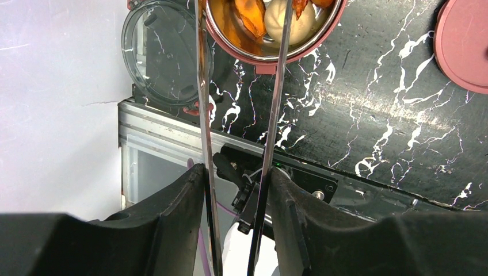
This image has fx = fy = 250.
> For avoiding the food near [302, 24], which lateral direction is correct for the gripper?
Left.
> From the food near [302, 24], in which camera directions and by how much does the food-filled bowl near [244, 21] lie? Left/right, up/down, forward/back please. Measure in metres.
0.07 m left / 0.02 m up / 0.03 m forward.
